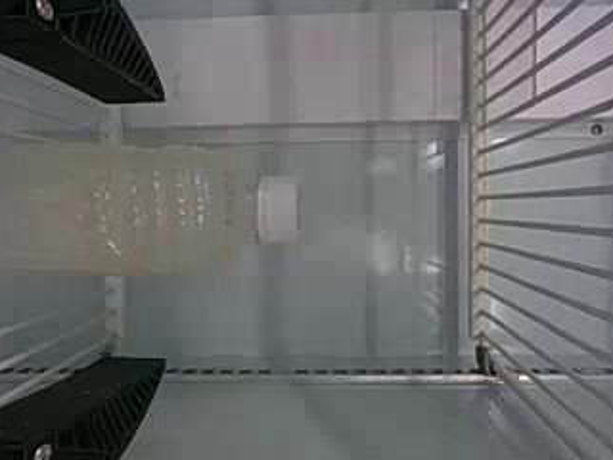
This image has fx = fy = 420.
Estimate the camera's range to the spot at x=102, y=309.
0.336m.
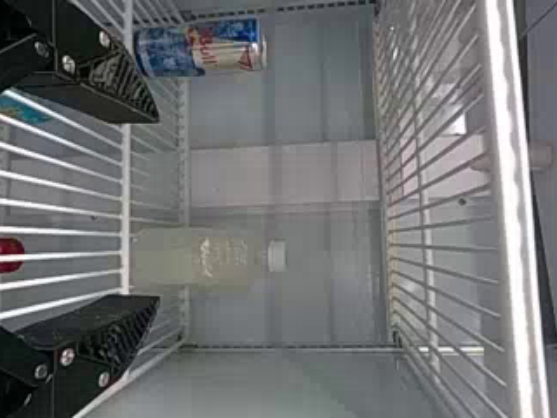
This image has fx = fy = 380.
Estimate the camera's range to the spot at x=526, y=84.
0.486m.
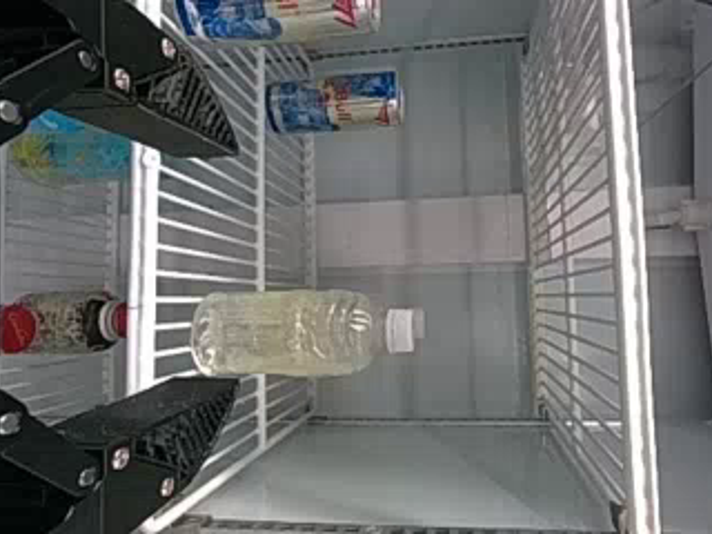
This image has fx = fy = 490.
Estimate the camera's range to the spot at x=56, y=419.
0.604m.
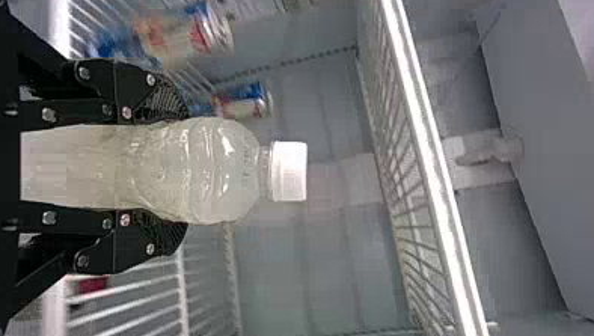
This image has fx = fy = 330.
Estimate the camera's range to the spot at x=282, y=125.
0.605m.
